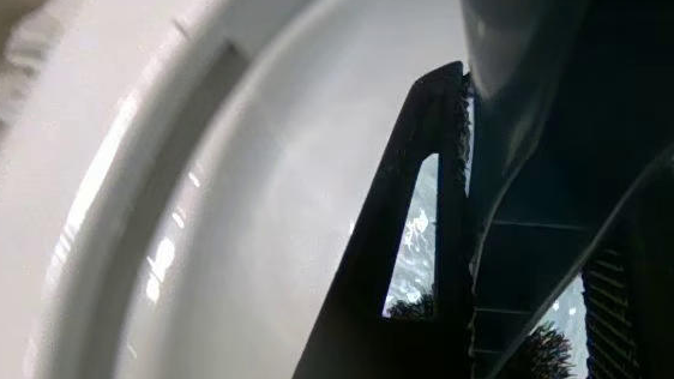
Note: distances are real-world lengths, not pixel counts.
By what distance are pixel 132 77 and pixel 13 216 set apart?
2.44 inches

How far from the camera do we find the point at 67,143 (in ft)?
0.951

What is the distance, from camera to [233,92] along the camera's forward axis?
0.350m

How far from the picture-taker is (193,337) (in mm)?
359

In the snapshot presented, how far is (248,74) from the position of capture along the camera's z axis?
352 millimetres

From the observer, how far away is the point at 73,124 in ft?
0.955

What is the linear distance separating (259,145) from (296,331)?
9.6 cm

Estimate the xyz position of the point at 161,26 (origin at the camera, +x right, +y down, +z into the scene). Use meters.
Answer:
(-0.064, -0.061, 0.299)

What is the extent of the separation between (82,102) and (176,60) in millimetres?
36

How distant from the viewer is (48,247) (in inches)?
11.12

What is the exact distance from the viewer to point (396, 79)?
400mm

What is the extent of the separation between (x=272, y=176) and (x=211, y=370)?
0.300 feet

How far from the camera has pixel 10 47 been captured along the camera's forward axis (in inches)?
30.29

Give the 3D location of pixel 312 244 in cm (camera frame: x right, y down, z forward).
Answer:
(-1.1, 2.7, 40.4)

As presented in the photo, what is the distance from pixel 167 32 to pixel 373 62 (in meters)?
0.124

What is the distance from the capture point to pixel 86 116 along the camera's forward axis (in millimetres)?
292

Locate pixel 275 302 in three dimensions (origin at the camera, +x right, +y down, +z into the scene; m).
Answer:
(-0.028, 0.054, 0.393)
